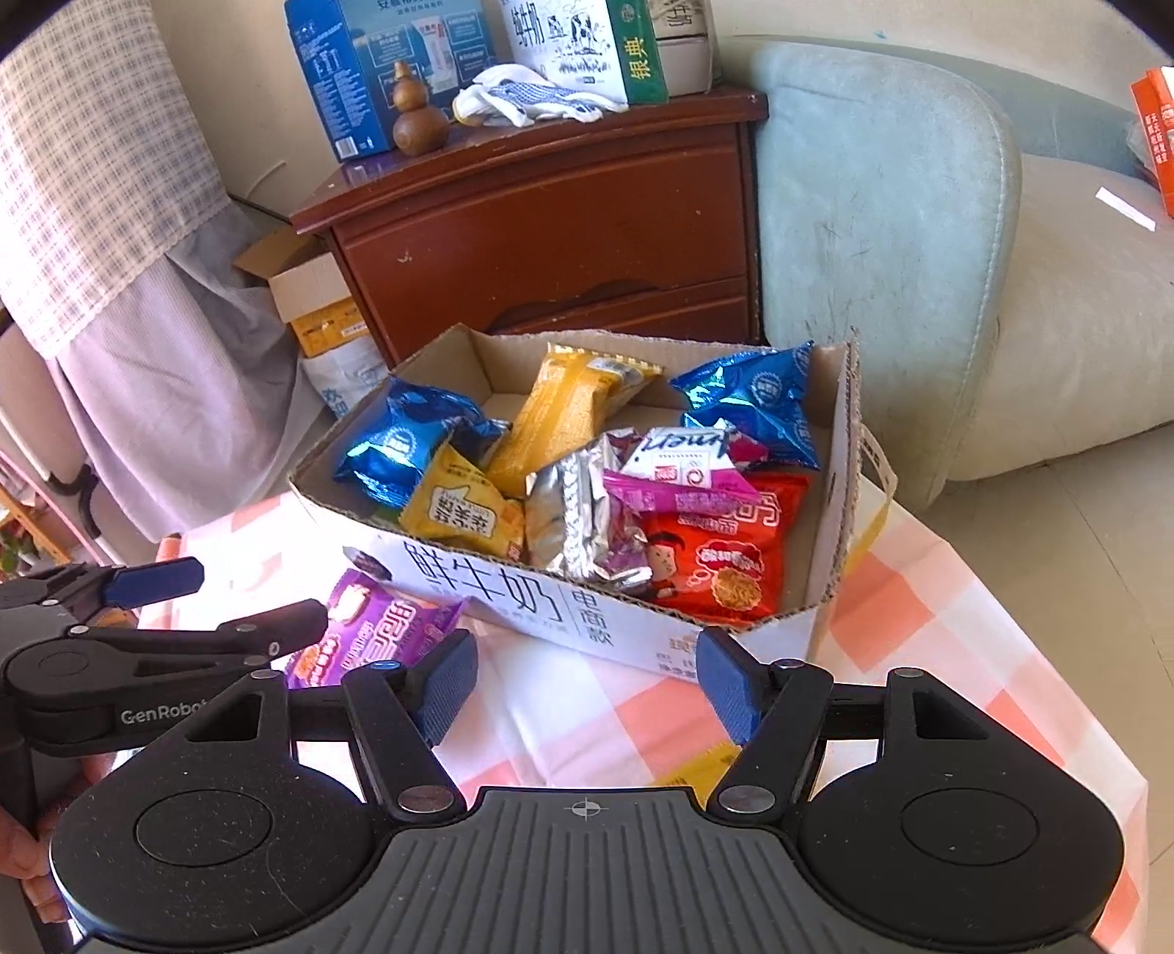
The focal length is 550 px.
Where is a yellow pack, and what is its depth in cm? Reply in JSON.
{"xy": [454, 505], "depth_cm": 26.7}
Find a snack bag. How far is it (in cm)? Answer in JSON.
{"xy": [715, 568], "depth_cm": 23.4}
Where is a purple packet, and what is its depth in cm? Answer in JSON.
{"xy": [373, 621], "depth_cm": 26.5}
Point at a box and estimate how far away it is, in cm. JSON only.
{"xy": [593, 621], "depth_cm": 23.1}
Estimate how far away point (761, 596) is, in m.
0.23
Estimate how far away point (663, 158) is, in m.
0.46
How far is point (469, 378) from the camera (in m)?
0.41
